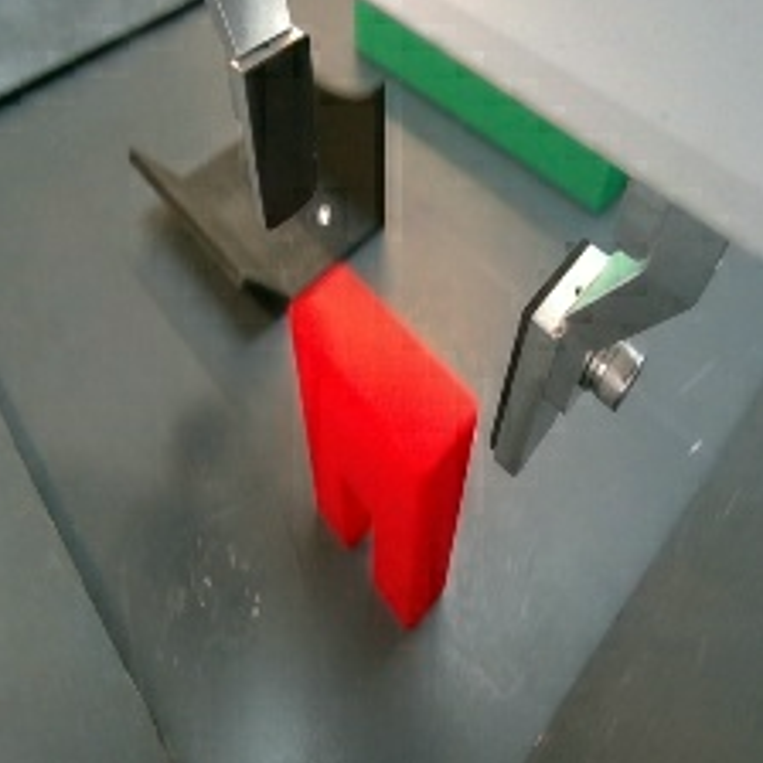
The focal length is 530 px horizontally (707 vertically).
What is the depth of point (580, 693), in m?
0.203
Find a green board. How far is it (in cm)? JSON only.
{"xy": [584, 175], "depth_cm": 33.8}
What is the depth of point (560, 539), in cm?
24.4
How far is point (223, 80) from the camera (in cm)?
42.5
